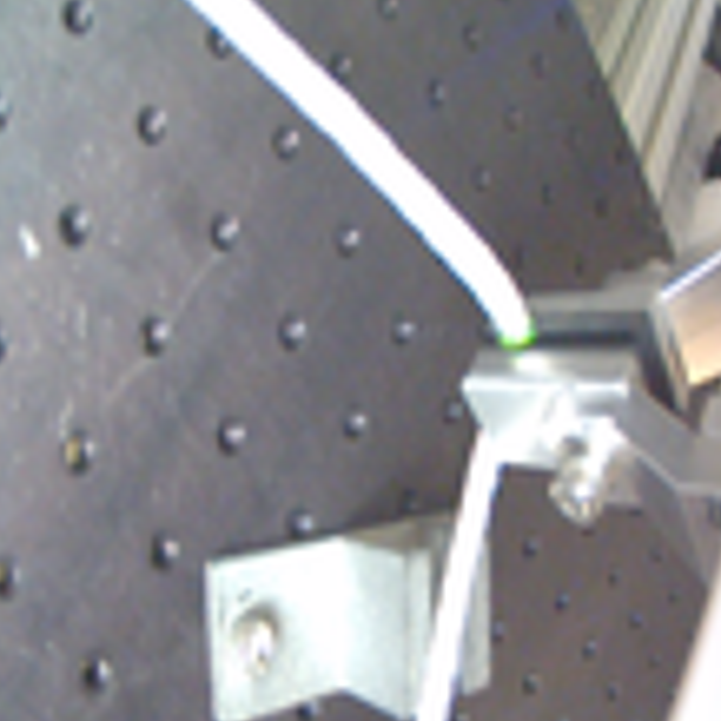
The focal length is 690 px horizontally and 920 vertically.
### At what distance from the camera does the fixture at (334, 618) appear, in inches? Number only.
6.6

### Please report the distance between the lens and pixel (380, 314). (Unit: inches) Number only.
7.2

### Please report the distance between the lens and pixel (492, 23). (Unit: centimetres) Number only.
21.7

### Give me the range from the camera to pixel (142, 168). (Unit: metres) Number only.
0.143

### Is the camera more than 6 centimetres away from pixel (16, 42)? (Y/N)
Y

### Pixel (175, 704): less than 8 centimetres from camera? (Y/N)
N

